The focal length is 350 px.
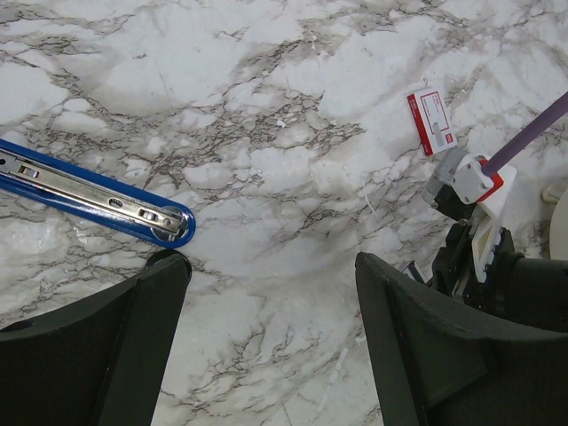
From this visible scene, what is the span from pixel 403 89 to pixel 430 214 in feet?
0.46

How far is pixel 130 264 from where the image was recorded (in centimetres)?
26.9

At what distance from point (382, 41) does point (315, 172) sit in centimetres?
16.6

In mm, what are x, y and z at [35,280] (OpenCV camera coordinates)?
(-180, 45, 246)

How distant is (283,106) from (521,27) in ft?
1.20

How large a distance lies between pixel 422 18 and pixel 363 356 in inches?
14.68

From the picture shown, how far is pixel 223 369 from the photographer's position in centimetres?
29.3

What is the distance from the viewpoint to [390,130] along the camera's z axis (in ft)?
1.20

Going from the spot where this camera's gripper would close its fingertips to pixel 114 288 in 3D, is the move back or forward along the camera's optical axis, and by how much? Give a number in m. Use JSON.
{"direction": "back", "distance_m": 0.047}

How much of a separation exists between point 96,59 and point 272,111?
14.6 cm

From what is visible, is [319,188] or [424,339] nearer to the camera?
[424,339]

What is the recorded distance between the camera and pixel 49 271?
0.818ft

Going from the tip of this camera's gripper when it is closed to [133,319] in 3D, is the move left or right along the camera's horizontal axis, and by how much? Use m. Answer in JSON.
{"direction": "left", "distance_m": 0.036}

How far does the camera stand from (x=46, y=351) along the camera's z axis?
62 mm

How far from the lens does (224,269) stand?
0.972 ft

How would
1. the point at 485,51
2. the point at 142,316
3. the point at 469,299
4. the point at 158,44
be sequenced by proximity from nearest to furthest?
1. the point at 142,316
2. the point at 469,299
3. the point at 158,44
4. the point at 485,51

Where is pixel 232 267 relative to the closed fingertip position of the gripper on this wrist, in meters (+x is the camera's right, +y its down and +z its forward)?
(-0.040, 0.024, 0.149)

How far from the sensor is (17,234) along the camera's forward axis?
24.3cm

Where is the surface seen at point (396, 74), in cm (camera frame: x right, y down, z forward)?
(11.7, -15.3, 37.1)

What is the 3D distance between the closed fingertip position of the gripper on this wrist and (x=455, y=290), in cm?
14.5

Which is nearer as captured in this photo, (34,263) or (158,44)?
(34,263)

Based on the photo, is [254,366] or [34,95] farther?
[254,366]

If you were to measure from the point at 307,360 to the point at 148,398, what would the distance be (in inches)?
9.27

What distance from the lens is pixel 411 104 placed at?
37.3 centimetres

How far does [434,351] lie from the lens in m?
0.07

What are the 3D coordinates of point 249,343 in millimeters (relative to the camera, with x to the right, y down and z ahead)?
(-33, 110, 302)

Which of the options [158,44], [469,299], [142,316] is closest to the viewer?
[142,316]
